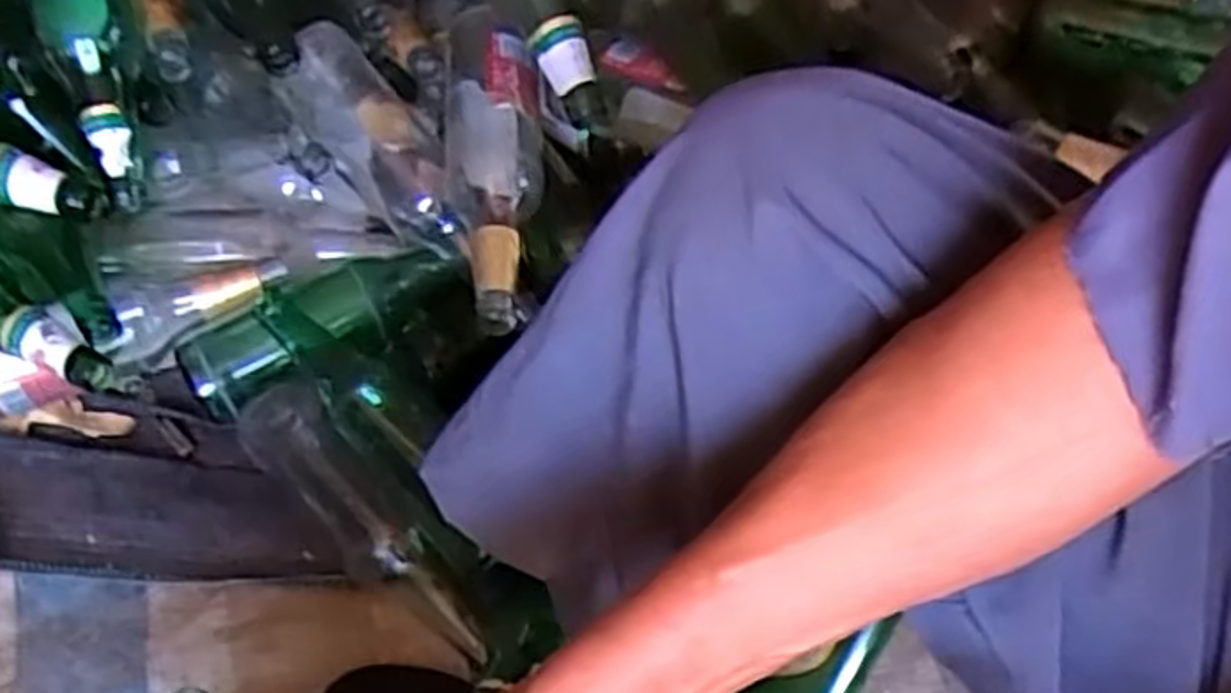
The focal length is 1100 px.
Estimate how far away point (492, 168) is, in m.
0.727
